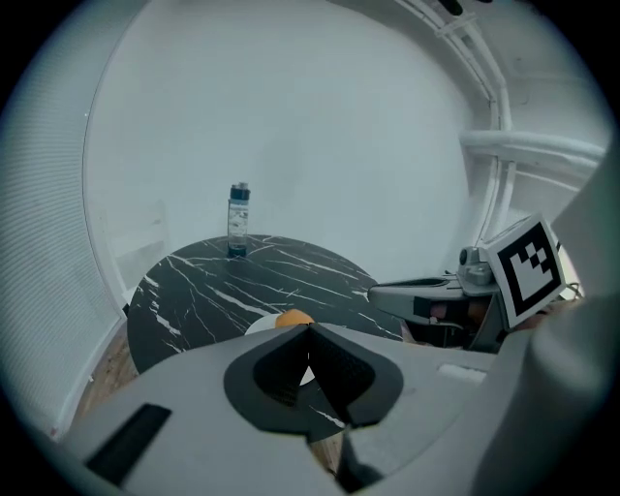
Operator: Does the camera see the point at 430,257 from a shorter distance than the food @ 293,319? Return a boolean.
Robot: false
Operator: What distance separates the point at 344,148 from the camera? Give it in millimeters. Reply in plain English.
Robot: From where the picture was taken, the point at 344,148 is about 770 millimeters away.
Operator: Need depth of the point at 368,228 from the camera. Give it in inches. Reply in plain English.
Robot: The point at 368,228 is at a depth of 39.7 inches.
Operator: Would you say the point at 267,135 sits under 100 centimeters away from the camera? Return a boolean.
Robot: true
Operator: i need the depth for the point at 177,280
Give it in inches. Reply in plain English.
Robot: The camera sees the point at 177,280 at a depth of 12.6 inches.
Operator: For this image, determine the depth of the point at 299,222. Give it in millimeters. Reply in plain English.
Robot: The distance from the camera to the point at 299,222 is 889 millimeters.
